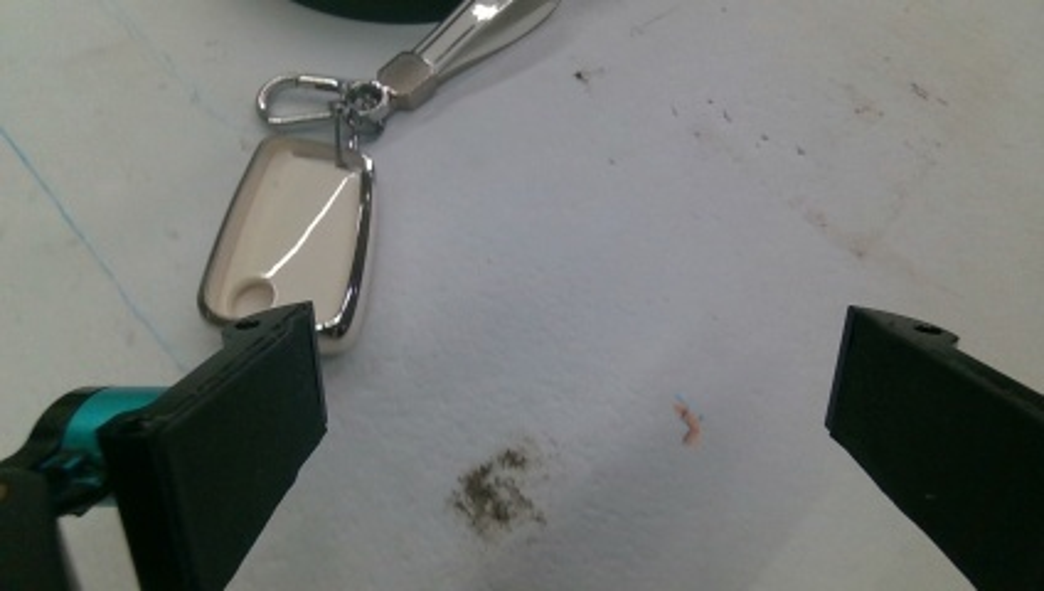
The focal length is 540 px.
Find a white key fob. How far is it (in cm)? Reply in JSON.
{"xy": [294, 237], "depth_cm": 15.1}
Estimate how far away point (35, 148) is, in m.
0.173
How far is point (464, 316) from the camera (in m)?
0.159
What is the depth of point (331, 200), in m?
0.160
